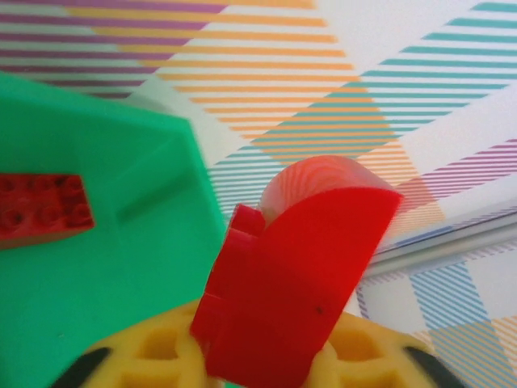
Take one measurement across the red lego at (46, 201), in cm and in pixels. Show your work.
Real size ~ 3.4 cm
Endpoints: (46, 174), (46, 242)
Apparent size = 242 - 174 = 68 px
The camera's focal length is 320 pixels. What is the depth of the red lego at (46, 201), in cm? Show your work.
Distance = focal length * real size / apparent size = 320 * 3.4 / 68 = 16.0 cm
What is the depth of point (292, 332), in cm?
6.9
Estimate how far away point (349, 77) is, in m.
0.194
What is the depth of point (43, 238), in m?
0.156
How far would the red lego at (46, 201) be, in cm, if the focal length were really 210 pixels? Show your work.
Distance = focal length * real size / apparent size = 210 * 3.4 / 68 = 10.5 cm
